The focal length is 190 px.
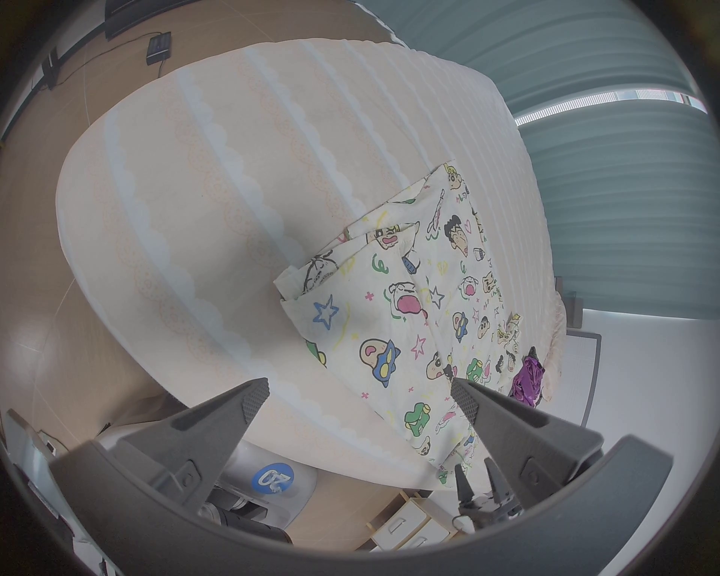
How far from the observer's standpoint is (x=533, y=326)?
2.011 ft

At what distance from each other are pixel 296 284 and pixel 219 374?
0.295 ft

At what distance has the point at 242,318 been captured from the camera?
125 mm

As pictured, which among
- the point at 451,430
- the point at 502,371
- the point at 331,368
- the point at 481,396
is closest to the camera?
the point at 481,396

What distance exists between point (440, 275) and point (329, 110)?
0.749ft

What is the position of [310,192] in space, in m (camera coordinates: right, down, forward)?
(-0.041, -0.080, 0.151)

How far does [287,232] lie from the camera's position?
0.14 meters

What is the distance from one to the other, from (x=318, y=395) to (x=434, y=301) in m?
0.17

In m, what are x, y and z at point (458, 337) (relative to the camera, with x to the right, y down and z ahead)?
(0.151, 0.075, 0.272)

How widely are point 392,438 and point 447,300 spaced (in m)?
0.19

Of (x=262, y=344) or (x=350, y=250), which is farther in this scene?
(x=350, y=250)

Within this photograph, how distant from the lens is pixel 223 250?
0.12 meters

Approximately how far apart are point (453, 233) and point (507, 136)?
26.81 inches

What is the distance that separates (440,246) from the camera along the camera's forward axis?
0.792ft

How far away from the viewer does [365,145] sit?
17.9 centimetres

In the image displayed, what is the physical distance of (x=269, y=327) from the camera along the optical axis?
13.6 cm

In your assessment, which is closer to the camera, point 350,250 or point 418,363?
point 350,250

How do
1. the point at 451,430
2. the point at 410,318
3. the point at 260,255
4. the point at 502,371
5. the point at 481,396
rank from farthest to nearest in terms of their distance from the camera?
the point at 502,371, the point at 451,430, the point at 410,318, the point at 260,255, the point at 481,396

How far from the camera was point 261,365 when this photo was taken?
0.435 ft

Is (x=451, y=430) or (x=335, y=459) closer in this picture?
(x=335, y=459)

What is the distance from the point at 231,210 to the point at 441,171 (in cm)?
26.3

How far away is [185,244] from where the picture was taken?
0.10 meters

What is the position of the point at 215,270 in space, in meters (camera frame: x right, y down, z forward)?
(-0.098, -0.012, 0.114)
